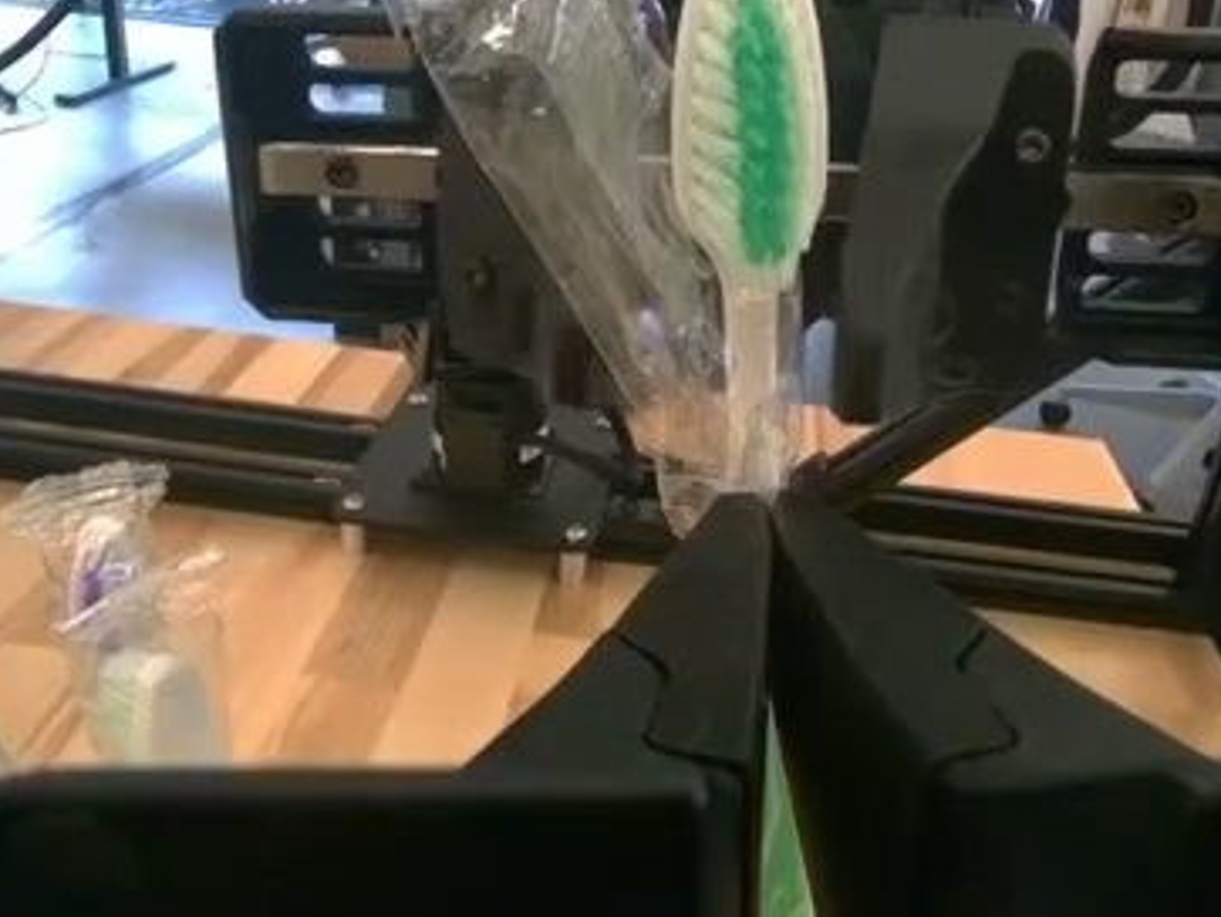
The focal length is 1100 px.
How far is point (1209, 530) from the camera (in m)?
0.499
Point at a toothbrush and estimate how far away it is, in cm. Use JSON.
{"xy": [750, 92], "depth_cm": 11.4}
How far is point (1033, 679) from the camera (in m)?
0.067
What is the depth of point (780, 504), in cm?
10.3
